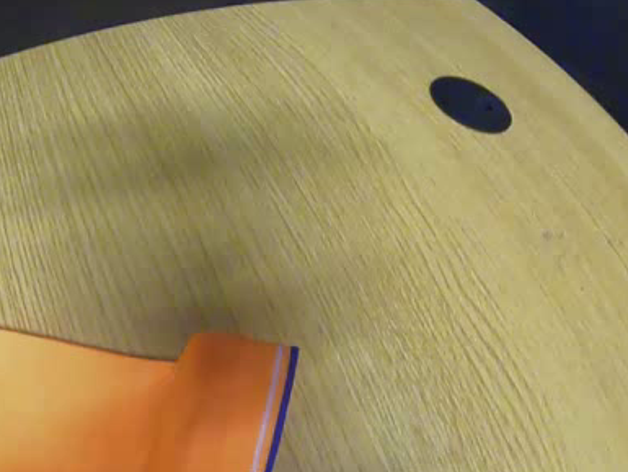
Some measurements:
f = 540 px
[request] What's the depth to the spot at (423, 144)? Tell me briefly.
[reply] Roughly 27.5 cm from the viewpoint.
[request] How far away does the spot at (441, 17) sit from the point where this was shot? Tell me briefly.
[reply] 37.2 cm or so.
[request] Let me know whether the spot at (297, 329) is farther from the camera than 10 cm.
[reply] yes
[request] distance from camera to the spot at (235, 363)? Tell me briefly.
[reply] 15.8 cm or so.
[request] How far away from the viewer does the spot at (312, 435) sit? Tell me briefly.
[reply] Approximately 17.5 cm.
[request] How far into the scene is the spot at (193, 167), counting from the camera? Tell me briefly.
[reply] I'd say 23.6 cm.
